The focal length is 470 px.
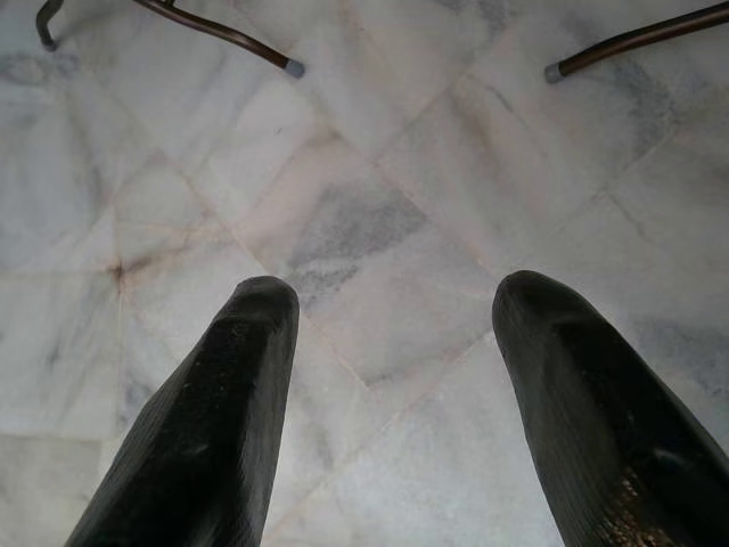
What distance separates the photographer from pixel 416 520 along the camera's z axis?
0.650 metres

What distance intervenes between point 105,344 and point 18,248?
0.316m

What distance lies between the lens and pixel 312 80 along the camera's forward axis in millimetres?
806

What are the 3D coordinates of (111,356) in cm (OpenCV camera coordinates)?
(-46.8, 14.4, 85.2)

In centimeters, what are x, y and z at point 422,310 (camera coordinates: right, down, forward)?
(8.2, 4.9, 68.7)

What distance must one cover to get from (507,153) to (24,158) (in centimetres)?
98.9

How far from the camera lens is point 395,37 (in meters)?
0.776

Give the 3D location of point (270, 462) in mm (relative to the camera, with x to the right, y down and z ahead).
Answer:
(-15, 29, 73)

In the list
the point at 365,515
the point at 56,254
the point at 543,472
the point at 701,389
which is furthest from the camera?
the point at 56,254

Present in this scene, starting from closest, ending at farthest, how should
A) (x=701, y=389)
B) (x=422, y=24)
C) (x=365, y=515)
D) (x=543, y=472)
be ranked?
(x=543, y=472) → (x=701, y=389) → (x=365, y=515) → (x=422, y=24)

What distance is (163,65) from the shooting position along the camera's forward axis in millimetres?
904

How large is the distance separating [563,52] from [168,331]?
0.782 meters

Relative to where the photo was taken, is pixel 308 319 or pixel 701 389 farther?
pixel 308 319

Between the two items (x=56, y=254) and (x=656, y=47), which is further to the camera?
(x=56, y=254)

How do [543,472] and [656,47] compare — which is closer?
[543,472]

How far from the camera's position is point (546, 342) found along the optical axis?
3.04 inches

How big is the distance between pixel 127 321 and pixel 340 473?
479 mm

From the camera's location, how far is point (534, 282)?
9.4cm

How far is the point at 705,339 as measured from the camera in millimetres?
582

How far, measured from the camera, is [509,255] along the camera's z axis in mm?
662

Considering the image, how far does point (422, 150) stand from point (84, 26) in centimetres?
80.8

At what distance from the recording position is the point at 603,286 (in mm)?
626

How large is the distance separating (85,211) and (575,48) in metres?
0.918
